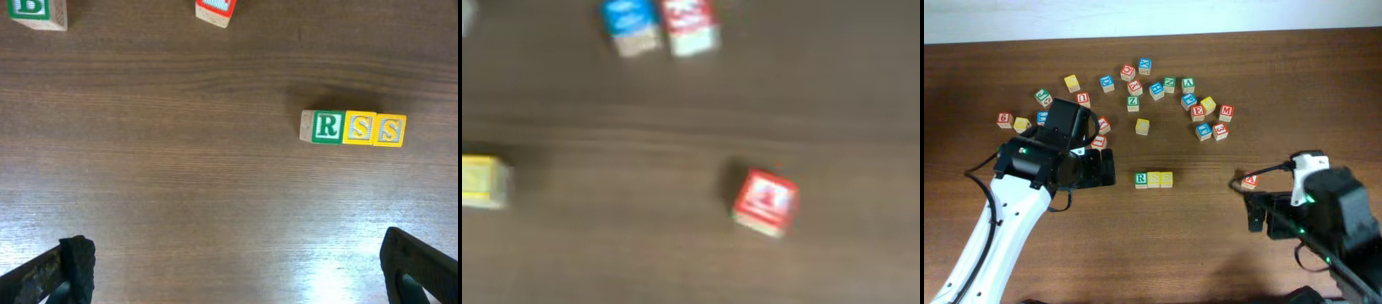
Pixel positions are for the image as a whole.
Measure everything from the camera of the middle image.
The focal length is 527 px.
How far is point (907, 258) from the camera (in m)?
0.34
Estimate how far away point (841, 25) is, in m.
0.39
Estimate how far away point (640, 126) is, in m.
0.40
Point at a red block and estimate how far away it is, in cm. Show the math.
Location: (765, 199)
Endpoints: (755, 230), (776, 176)
Apparent span = sqrt((776 - 755)^2 + (230 - 176)^2) = 58 px
Real span ≈ 3.8 cm
Depth = focal length * real span / apparent span = 527 * 3.8 / 58 = 34.5 cm
